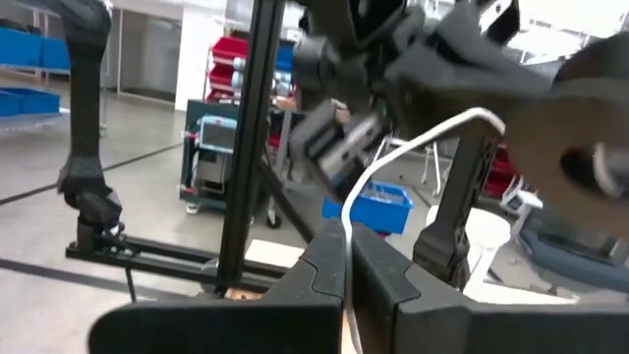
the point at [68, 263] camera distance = 1615 millimetres
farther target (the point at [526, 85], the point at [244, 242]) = the point at [244, 242]
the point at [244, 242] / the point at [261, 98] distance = 232 millimetres
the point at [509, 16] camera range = 209 millimetres
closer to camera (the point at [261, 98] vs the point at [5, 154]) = the point at [261, 98]
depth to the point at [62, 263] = 1608 millimetres
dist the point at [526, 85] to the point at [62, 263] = 2073 millimetres
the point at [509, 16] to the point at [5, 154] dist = 3881 millimetres
